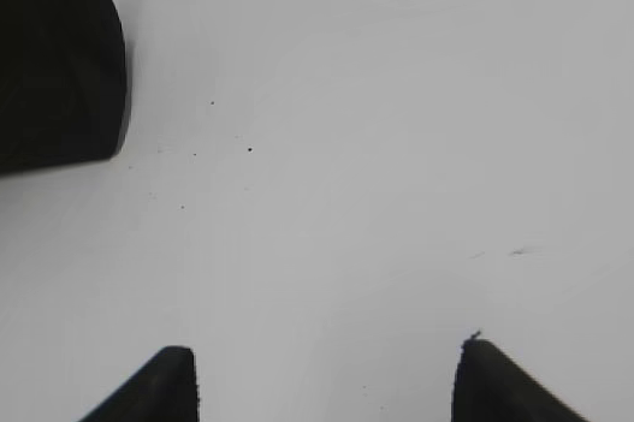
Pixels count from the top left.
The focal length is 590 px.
### Hand frame: the bag at (31, 85)'s up/down offset from the tool axis in millimeters? Digits only. Positive means down.
-18

### Looking at the image, is the bag at (31, 85) situated on the gripper's left or right?
left

### Project the fingertip-to-bag at (31, 85) vector onto the approach axis: how long is it in millimeters? Digits only.
324

